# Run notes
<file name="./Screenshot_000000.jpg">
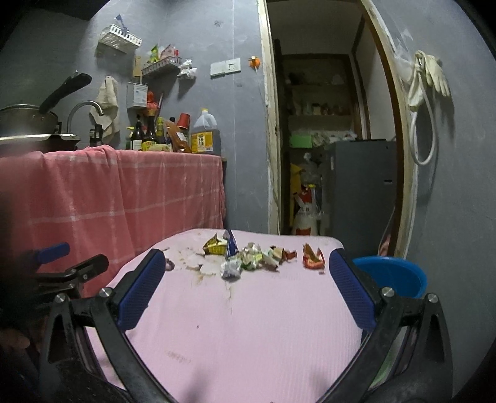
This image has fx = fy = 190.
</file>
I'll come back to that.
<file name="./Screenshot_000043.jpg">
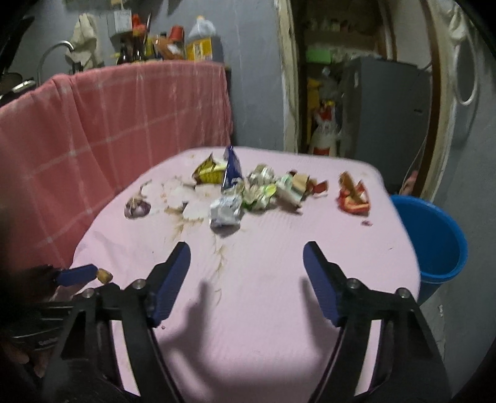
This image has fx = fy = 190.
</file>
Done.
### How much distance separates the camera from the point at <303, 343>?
It's 10 cm away.

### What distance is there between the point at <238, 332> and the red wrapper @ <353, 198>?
Best guess: 19 cm.

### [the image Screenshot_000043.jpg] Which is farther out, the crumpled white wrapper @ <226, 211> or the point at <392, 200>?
The point at <392, 200> lies farther out.

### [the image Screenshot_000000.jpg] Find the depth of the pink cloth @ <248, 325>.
19 cm.

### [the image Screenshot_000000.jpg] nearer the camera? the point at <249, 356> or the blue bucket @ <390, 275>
The point at <249, 356> is the nearer one.

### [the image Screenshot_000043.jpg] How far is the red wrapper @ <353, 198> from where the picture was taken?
About 20 cm from the camera.

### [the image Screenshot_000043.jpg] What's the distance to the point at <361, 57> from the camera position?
It's roughly 65 cm from the lens.

